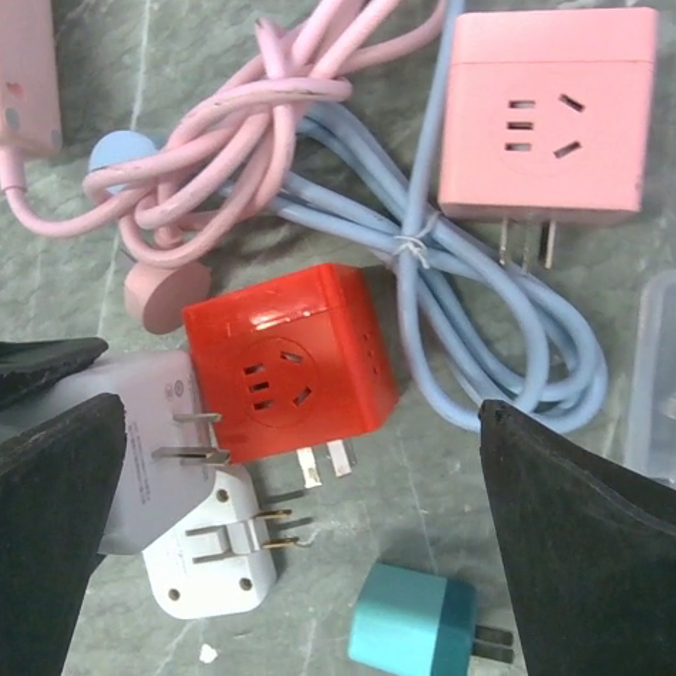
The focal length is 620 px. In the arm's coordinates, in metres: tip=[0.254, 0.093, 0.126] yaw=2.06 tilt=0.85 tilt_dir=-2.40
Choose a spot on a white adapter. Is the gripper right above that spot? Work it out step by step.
White adapter: pixel (208, 562)
Where the gripper would land: (356, 379)
Offset right in the picture ~ -0.077 m
Offset up in the picture ~ -0.090 m
Picture right, in the arm's axes = (cos(yaw), sin(yaw)) = (cos(2.06), sin(2.06)) = (-0.470, 0.883)
Picture up, in the arm's axes = (-sin(yaw), cos(yaw)) = (-0.883, -0.470)
Move = offset right * picture right + offset up * picture up = -0.077 * (-0.470, 0.883) + (-0.090) * (-0.883, -0.470) = (0.116, -0.026) m
Goal = tip + move = (0.254, 0.093) + (0.116, -0.026) = (0.370, 0.067) m
Length of the move = sqrt(0.116**2 + (-0.026)**2) = 0.119 m
Lined up (within 0.02 m)? 0.119 >= 0.02, so no
